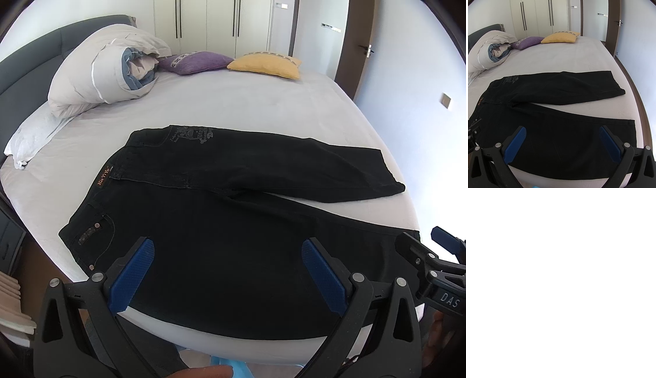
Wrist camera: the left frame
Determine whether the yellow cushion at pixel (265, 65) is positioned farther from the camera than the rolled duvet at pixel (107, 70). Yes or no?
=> yes
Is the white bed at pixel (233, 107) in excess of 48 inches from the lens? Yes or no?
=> no
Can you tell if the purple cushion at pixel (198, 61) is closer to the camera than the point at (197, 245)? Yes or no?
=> no
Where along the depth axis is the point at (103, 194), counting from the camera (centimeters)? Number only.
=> 29.6
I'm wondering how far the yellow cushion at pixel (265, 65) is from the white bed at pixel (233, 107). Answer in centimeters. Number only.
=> 44.7
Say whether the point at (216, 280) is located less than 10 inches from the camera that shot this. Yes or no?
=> yes
